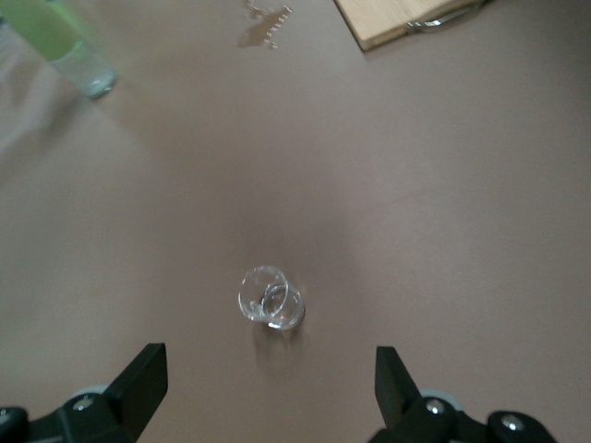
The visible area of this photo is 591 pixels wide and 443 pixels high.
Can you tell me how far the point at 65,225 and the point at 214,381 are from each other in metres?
0.35

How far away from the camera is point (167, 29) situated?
0.68m

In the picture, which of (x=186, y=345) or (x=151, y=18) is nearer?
(x=186, y=345)

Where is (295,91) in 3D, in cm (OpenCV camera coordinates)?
(-0.3, -18.2, 49.6)

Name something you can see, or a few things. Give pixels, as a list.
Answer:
- small clear glass [271, 298]

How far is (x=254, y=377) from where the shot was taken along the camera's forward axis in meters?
0.34

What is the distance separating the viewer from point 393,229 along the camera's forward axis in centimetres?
36.2

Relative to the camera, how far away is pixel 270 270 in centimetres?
38.4

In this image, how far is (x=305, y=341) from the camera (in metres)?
0.34

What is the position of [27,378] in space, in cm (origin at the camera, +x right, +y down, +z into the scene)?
(-32.0, 18.5, 41.9)

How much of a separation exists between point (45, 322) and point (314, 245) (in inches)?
14.16

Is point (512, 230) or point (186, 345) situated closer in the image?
point (512, 230)

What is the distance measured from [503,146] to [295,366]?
304 millimetres

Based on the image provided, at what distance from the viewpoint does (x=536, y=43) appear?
409 mm

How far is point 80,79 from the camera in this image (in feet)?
2.01

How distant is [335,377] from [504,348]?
14.2cm

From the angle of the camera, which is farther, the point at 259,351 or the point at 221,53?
the point at 221,53

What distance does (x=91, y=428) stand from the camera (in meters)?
0.10
